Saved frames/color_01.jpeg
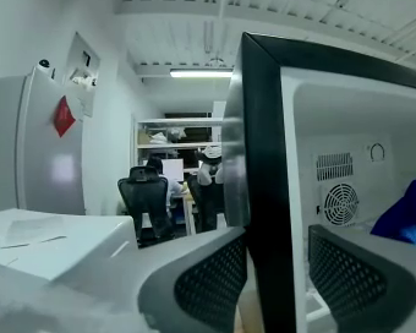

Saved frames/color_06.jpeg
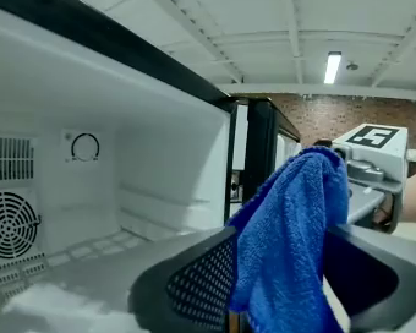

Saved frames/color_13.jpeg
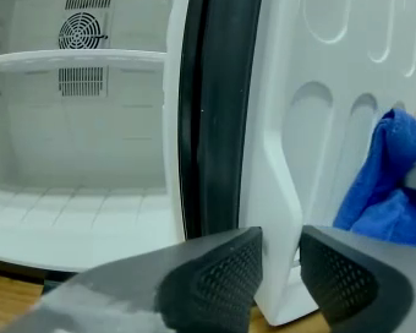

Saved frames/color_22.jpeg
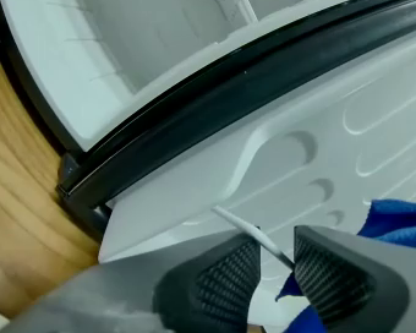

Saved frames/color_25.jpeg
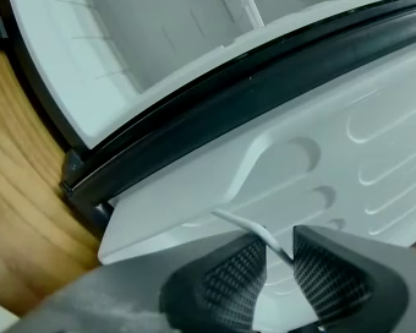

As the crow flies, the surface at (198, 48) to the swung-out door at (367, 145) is 0.33 meters.
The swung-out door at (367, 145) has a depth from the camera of 0.13 meters.
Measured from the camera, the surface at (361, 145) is 0.13 meters away.
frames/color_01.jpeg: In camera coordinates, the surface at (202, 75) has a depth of 2.75 meters.
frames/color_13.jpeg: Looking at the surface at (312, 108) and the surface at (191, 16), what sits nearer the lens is the surface at (191, 16).
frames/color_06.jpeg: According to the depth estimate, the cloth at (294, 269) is 0.09 meters from the camera.
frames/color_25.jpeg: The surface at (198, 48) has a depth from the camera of 0.32 meters.
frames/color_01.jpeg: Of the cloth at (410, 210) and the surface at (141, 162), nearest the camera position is the cloth at (410, 210).
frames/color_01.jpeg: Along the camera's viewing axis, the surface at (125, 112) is 3.02 meters out.
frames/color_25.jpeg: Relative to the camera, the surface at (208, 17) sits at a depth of 0.28 meters.
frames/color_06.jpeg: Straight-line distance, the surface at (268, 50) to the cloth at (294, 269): 3.42 meters.
